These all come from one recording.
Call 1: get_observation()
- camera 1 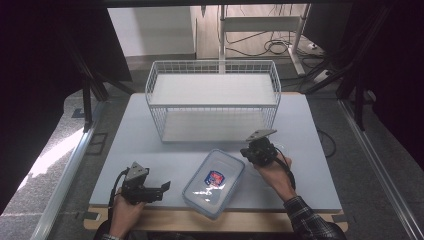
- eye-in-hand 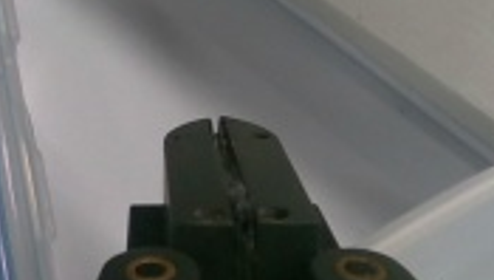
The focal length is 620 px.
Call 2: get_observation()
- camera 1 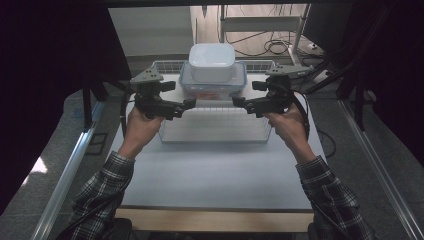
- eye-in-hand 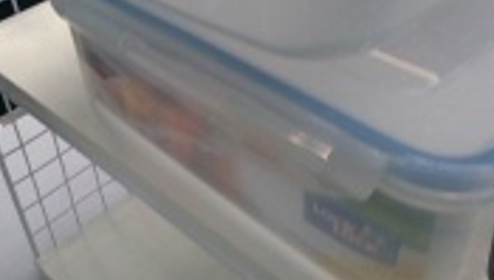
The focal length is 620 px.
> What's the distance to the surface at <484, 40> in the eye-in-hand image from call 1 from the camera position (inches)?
approximately 7.2 inches
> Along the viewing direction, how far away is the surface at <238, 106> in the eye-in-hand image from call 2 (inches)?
approximately 6.9 inches
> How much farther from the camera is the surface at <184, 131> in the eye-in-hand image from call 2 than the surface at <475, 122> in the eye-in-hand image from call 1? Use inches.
1.7 inches
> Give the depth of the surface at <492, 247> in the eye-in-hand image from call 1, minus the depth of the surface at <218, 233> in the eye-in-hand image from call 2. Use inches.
-2.0 inches
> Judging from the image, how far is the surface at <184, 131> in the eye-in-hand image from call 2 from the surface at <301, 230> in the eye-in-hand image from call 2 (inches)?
approximately 2.2 inches
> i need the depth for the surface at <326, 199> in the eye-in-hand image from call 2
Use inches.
approximately 7.0 inches
